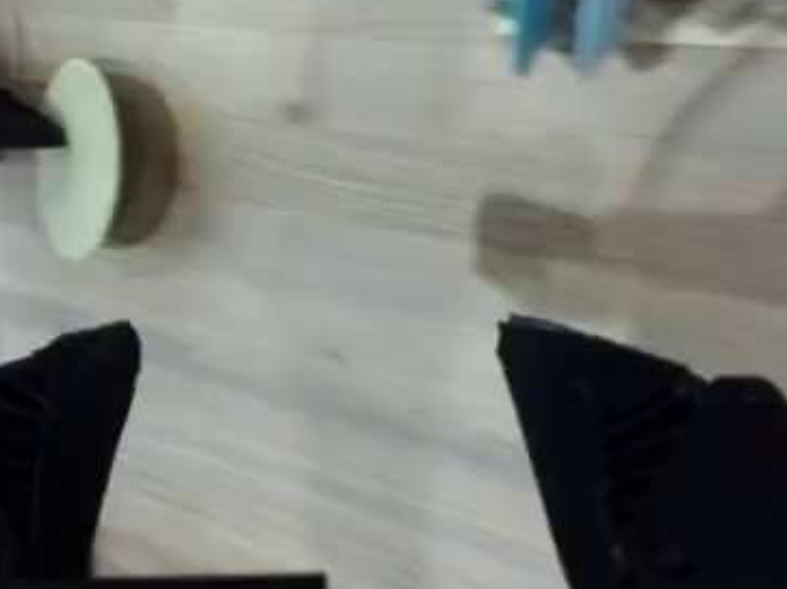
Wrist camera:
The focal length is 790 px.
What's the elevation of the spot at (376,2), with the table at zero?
It's 0.0 centimetres up.
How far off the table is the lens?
It's 36.4 centimetres up.
